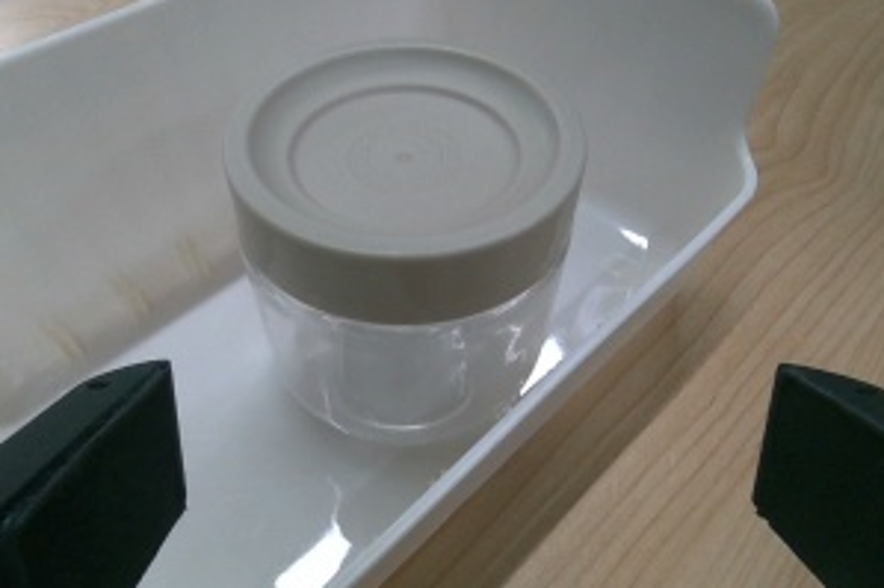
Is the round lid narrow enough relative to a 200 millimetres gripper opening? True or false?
true
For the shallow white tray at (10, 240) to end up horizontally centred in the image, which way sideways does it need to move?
right
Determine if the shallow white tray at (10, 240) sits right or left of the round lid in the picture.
left
